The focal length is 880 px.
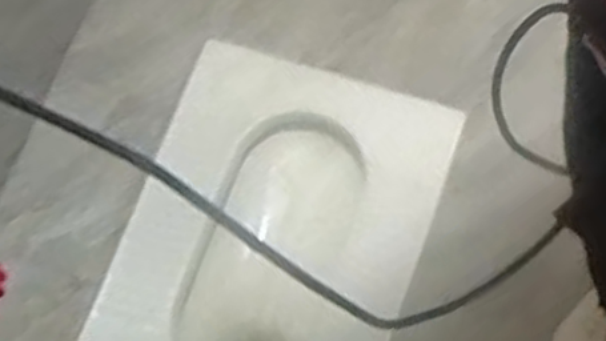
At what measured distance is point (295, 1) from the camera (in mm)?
1462

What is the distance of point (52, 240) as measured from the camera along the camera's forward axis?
138.6cm

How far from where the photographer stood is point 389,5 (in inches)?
56.23

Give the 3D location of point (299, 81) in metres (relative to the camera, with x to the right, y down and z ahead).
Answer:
(-0.002, -0.136, 1.406)

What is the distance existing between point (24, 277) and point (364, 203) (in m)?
0.514

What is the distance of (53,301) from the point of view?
136.0 centimetres

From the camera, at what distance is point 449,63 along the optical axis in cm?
136.2

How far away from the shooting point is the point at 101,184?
1.407 meters

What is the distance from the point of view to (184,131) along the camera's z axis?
1407mm

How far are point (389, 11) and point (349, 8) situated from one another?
0.064 meters

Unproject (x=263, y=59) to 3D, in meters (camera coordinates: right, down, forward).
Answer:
(-0.058, -0.172, 1.427)

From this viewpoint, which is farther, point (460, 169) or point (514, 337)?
point (460, 169)

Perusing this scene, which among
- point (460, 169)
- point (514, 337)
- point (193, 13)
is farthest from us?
point (193, 13)

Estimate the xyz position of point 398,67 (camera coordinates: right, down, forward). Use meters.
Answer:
(0.151, -0.159, 1.376)

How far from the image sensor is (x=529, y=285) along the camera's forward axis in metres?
1.194

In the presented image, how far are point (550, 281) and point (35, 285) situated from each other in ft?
2.488

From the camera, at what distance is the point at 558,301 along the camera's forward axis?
1.187m

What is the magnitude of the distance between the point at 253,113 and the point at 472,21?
369 millimetres

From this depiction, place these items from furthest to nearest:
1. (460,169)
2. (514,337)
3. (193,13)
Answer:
(193,13)
(460,169)
(514,337)

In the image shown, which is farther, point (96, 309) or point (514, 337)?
point (96, 309)

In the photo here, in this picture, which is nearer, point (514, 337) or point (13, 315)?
point (514, 337)

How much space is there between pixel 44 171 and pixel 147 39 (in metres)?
0.260

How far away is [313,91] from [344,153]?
10.7 cm
